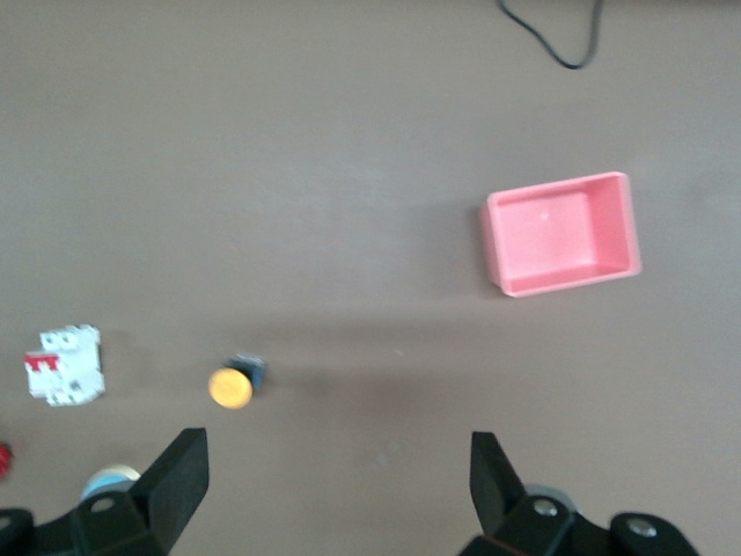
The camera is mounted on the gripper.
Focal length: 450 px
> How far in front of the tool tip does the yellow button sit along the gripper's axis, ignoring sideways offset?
~28.6 centimeters
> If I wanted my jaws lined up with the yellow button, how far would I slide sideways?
Left 13.3 centimeters
